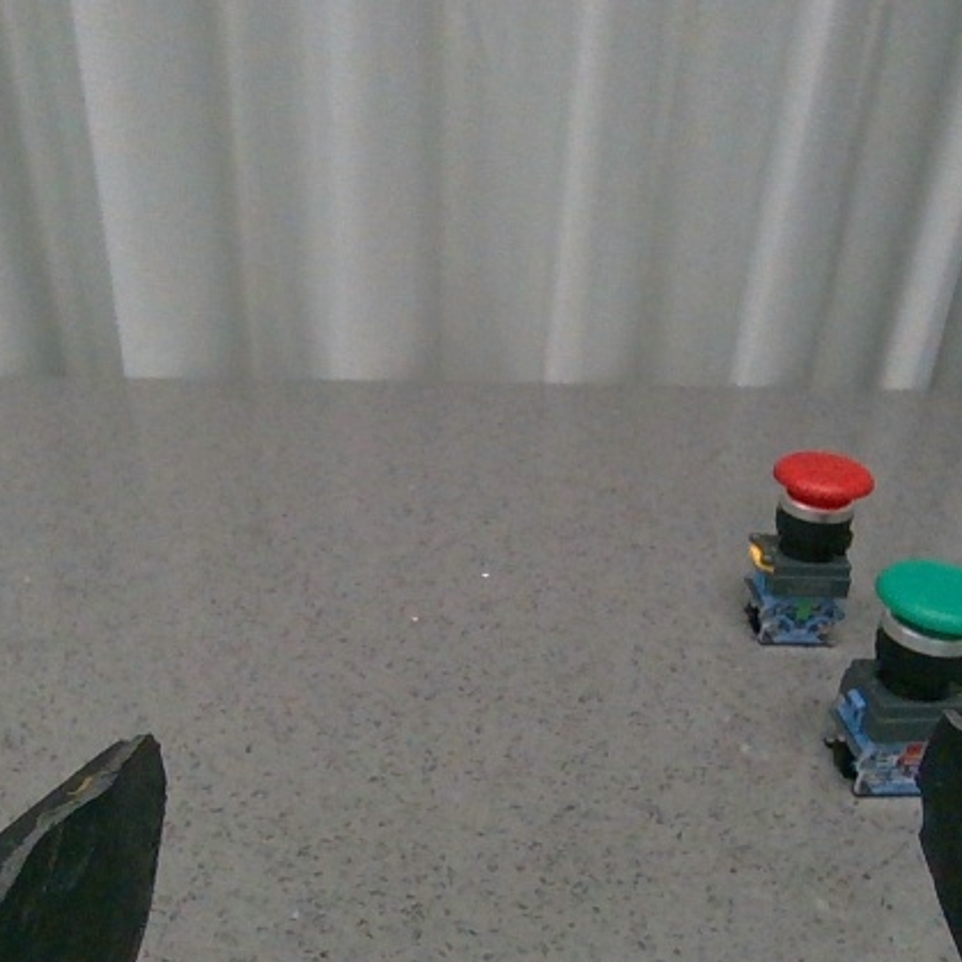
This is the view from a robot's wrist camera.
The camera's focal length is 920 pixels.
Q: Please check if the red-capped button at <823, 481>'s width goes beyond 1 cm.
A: yes
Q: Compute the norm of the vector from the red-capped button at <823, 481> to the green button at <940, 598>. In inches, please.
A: around 3.4 in
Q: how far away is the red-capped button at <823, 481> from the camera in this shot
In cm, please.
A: around 35.4 cm
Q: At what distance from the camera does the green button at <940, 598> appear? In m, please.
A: around 0.280 m
